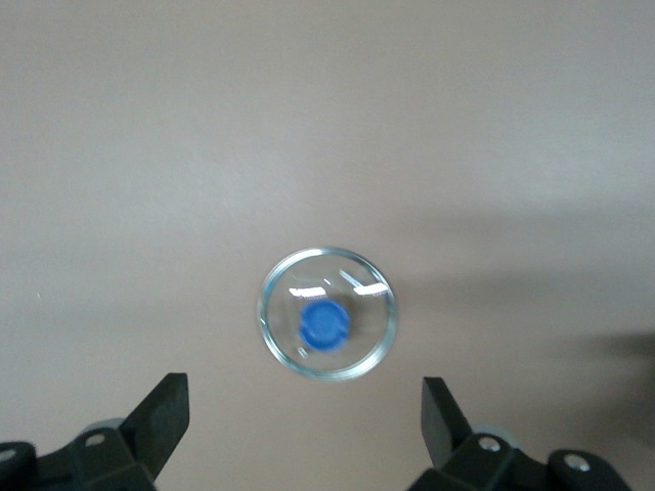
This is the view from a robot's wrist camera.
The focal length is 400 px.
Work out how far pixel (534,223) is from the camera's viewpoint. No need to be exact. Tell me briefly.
Around 19 in.
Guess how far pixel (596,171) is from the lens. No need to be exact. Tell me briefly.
Around 18 in.
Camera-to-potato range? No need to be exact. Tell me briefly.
No potato in view, so I can't say.
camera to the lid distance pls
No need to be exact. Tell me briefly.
The lid sits about 18 in away.
